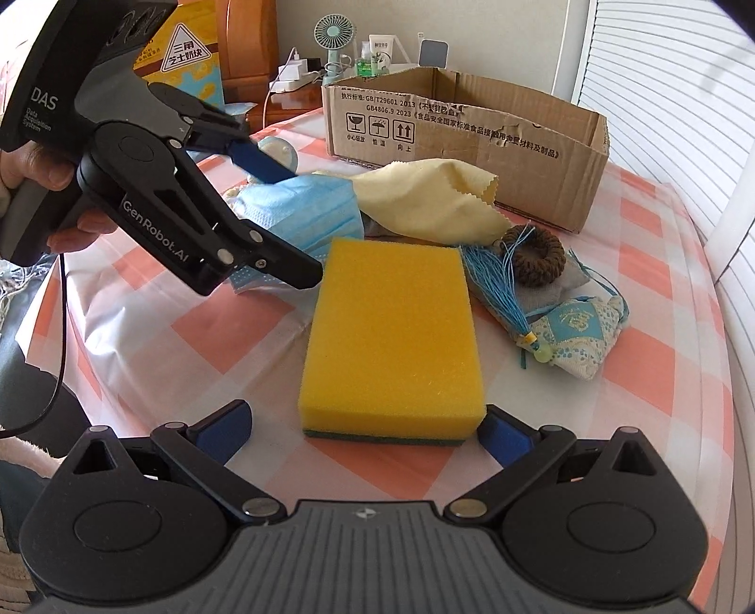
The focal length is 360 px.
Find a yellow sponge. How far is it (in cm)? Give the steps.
Position in the image: (391, 367)
Endpoints: (310, 335), (476, 349)
Size in the image = sqrt((476 - 310)^2 + (349 - 335)^2) = 167 px
True size ≈ 6.8 cm
Distance from the camera = focal length * true size / size in the image = 360 * 6.8 / 167 = 14.7 cm
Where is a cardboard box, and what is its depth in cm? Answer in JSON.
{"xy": [546, 148], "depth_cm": 20.9}
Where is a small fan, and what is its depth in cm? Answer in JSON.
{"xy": [334, 30], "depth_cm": 63.4}
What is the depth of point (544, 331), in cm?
16.5
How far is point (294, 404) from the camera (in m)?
0.156
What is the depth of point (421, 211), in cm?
21.2
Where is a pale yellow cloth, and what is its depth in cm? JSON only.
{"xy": [436, 201], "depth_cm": 21.1}
